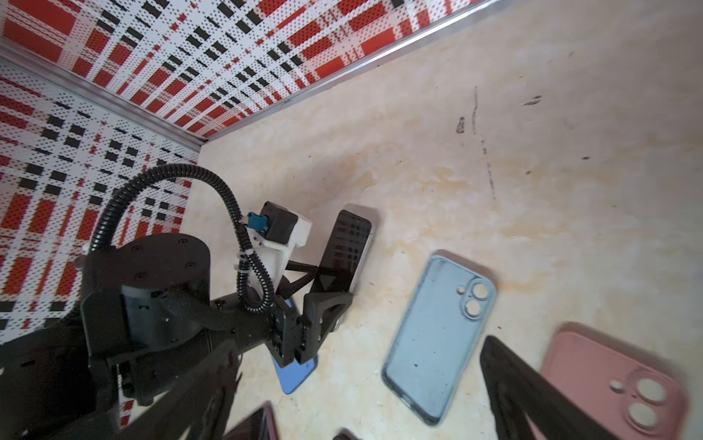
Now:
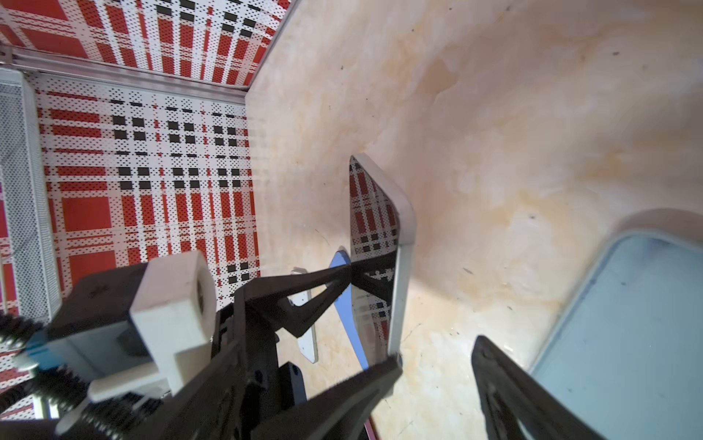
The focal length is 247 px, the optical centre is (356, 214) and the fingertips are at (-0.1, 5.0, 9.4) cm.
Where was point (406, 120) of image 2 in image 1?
[347, 196]
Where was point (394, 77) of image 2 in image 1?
[344, 172]
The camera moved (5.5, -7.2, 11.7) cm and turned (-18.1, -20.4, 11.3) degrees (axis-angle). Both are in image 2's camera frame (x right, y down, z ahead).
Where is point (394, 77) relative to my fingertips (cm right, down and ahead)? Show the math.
Same point in image 1: (344, 172)
Lens distortion: small, but non-square pixels can throw off triangulation
Depth by eye ≈ 22.9 cm
Right of the camera ≈ 3.5 cm
Down from the camera ≈ -11.9 cm
From the fingertips = (right, down, depth) - fingertips = (3.5, -11.9, 22.9) - (-0.1, 5.0, 9.4) = (3.6, -16.9, 13.5) cm
Is that point where the fingertips would close? no
